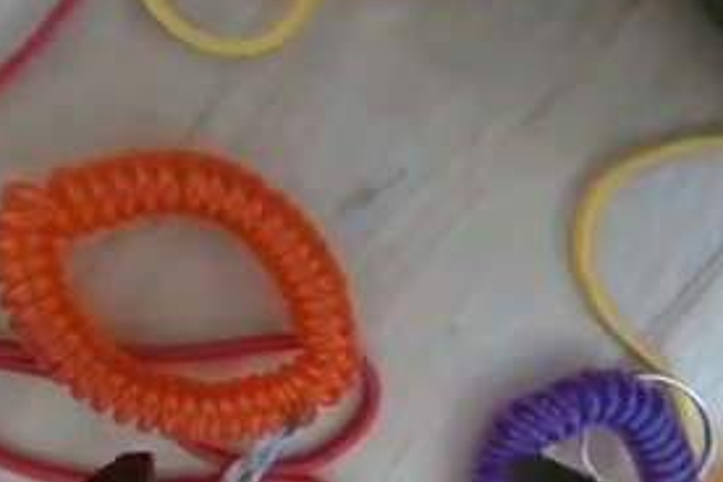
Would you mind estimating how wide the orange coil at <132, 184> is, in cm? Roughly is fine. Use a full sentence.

To fit around the orange coil at <132, 184>, the fingers should spread 5 cm.

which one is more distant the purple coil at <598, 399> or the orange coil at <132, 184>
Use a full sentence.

In terms of distance to the camera, between the purple coil at <598, 399> and the orange coil at <132, 184> the larger belongs to the purple coil.

